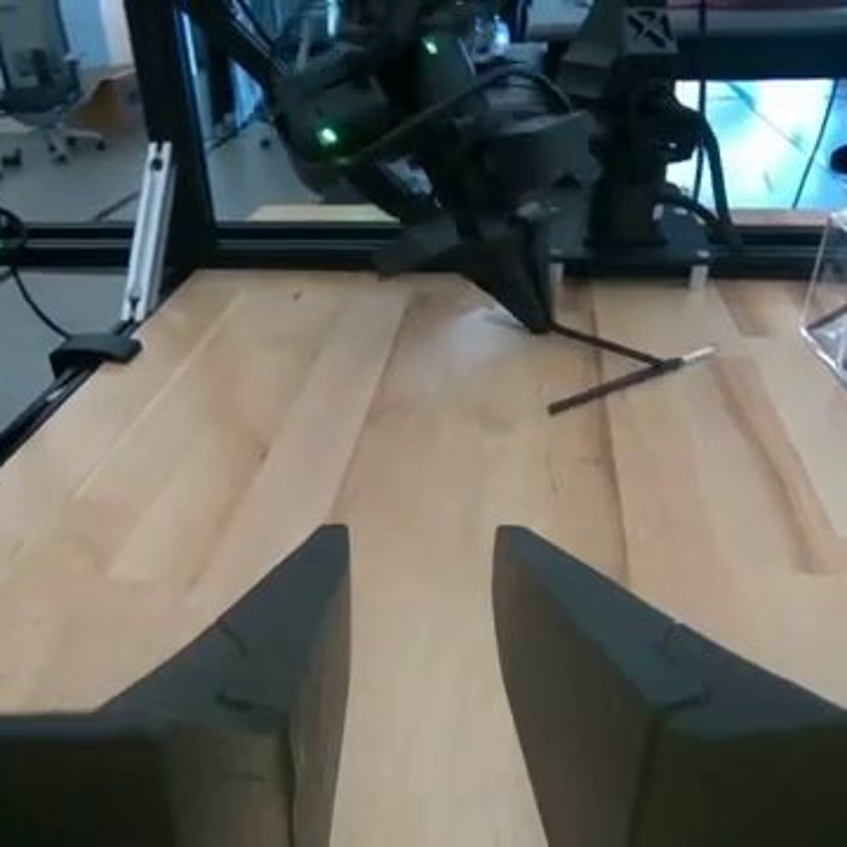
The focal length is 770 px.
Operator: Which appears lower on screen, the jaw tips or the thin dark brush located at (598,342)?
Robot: The jaw tips
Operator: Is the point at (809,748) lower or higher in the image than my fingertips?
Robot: Lower
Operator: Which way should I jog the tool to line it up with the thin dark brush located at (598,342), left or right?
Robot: right
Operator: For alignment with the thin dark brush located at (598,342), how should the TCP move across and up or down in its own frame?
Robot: Right by 0.151 m and down by 0.070 m
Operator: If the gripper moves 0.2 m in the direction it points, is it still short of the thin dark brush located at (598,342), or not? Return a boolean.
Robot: True
